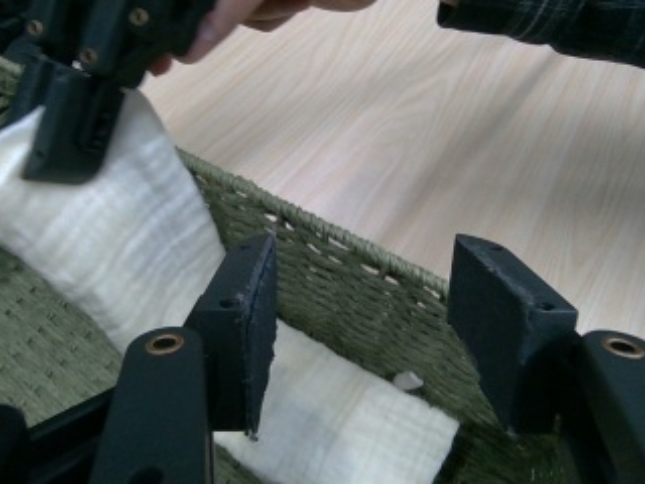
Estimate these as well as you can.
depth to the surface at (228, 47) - 46 cm
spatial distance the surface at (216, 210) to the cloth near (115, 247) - 6 cm
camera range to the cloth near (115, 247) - 18 cm
